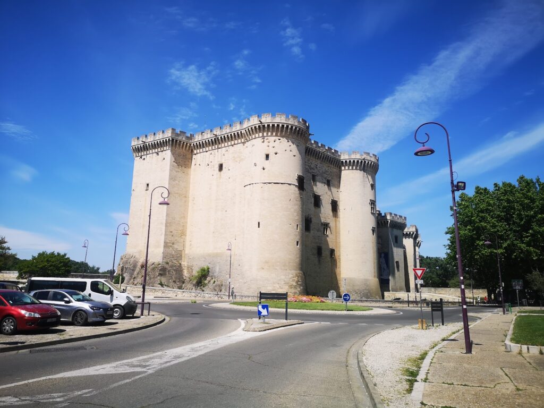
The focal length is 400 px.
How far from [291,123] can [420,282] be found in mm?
31110

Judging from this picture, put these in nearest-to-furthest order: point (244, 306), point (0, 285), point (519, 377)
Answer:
point (519, 377) → point (0, 285) → point (244, 306)

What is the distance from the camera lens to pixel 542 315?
77.4ft

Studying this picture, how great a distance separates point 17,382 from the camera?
691 centimetres

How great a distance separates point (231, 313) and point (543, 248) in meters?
33.4

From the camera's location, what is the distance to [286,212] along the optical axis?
4550cm

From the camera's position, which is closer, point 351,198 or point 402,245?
point 351,198

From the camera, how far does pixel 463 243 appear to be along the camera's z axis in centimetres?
4409

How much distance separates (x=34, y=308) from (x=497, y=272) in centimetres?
4612

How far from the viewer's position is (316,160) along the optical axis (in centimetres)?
5491

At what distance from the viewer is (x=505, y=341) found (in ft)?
40.3

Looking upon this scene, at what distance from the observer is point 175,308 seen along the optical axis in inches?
1073

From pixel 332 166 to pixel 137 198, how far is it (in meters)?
27.5

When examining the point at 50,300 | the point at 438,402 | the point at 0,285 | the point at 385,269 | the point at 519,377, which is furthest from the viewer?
the point at 385,269

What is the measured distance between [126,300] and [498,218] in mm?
39632

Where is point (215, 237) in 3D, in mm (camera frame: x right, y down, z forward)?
(-6958, 4188, 49562)

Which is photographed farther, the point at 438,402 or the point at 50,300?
the point at 50,300

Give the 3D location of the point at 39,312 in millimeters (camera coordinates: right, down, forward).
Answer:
(-7513, 3504, 12875)

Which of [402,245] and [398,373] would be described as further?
[402,245]

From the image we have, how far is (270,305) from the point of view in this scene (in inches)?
1261

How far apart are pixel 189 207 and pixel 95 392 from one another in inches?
1880

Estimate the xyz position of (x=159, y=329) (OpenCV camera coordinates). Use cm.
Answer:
(-445, 497, 1580)

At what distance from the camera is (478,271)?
156ft
